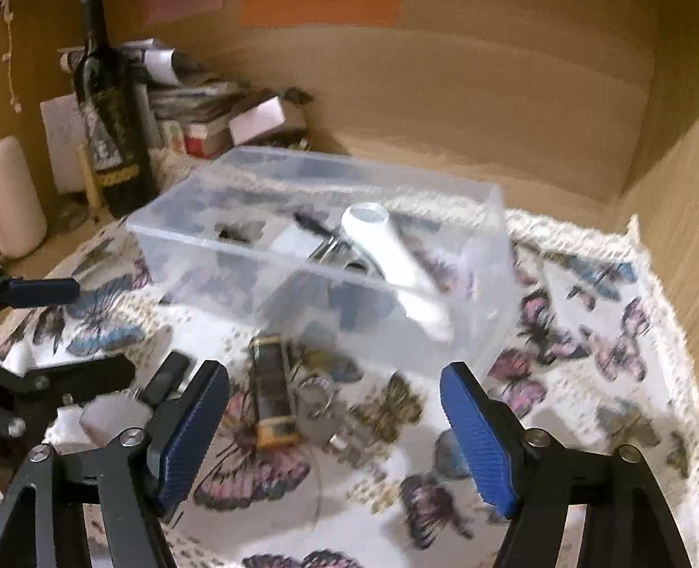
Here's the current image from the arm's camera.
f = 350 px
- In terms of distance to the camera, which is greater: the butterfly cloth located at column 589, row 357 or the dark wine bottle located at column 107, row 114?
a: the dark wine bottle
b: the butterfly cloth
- a: the dark wine bottle
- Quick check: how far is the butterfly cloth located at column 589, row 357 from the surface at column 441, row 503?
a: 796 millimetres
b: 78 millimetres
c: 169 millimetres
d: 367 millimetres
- c: 169 millimetres
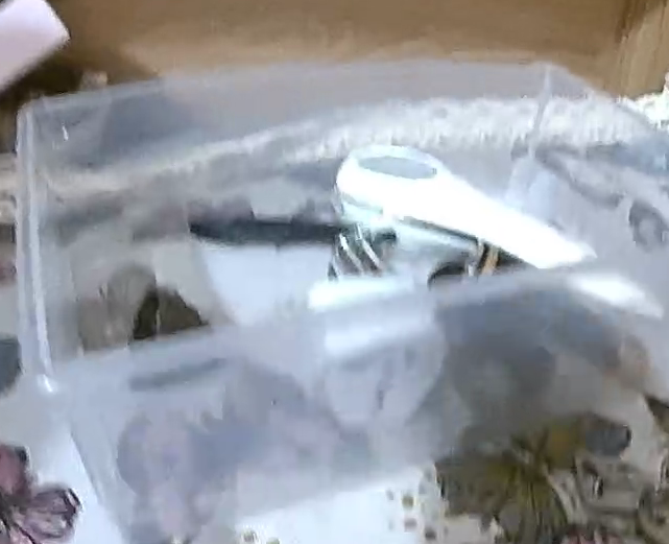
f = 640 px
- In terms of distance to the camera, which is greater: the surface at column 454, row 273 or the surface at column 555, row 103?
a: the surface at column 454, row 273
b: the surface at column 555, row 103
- b: the surface at column 555, row 103
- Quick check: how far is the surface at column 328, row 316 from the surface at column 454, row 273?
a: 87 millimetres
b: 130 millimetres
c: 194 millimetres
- b: 130 millimetres
